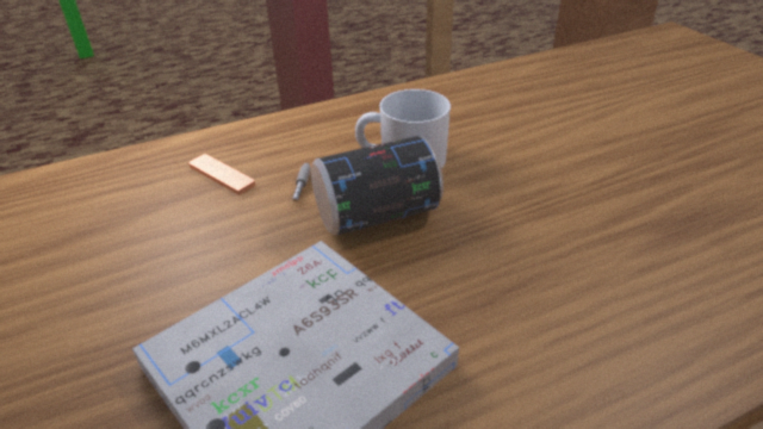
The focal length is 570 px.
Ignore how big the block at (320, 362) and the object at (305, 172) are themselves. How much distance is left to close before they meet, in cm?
9
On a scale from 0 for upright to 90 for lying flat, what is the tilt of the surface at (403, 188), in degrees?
22
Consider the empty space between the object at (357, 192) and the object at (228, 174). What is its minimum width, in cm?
8
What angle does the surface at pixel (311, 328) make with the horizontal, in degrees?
0
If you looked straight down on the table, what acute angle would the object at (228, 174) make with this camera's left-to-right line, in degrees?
40
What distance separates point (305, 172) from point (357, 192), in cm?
13
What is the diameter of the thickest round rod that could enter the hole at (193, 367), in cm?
1
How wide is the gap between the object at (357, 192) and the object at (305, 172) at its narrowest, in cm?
3
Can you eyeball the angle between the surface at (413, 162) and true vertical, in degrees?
56
